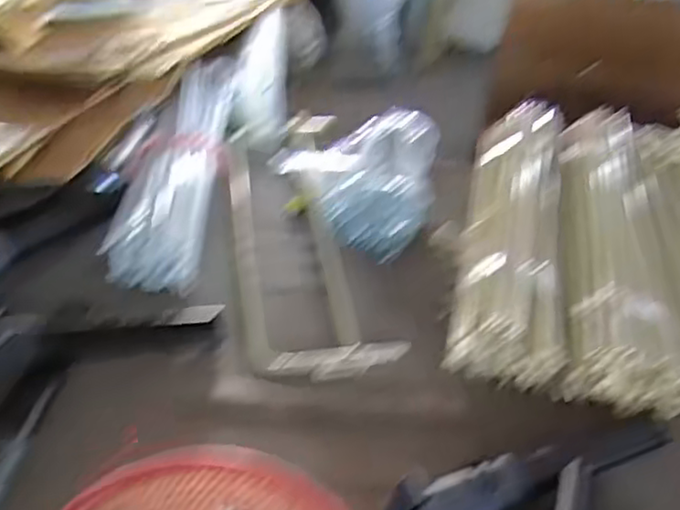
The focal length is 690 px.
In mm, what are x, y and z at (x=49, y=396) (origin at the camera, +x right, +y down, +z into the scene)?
(-336, 164, 802)

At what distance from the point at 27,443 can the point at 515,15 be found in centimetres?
232.6

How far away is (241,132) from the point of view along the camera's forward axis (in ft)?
4.710

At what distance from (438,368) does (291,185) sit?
18.04 inches

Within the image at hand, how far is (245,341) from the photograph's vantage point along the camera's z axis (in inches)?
37.41

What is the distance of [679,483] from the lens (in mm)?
861

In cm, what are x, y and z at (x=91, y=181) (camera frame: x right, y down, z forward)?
(-42.0, -12.4, 117.0)

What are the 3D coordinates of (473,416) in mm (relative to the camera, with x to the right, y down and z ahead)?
(178, 215, 921)

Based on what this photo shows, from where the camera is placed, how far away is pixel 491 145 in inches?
51.49

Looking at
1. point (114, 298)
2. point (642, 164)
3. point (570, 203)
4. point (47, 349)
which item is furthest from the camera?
point (642, 164)

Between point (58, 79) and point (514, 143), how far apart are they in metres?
0.876

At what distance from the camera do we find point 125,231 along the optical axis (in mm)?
1009

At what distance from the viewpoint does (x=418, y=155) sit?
1.195m

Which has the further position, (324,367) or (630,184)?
(630,184)

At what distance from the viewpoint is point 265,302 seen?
101.6 centimetres

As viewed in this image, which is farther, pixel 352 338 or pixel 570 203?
pixel 570 203

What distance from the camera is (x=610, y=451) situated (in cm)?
88.6

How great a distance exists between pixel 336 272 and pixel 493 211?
0.887 ft

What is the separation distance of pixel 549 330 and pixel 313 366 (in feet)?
1.019

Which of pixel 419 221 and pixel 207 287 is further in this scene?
pixel 419 221

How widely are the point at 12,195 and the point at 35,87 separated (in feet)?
1.062

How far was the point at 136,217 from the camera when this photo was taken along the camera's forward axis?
1.030m

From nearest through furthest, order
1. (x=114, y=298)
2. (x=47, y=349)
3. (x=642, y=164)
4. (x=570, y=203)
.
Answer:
(x=47, y=349)
(x=114, y=298)
(x=570, y=203)
(x=642, y=164)
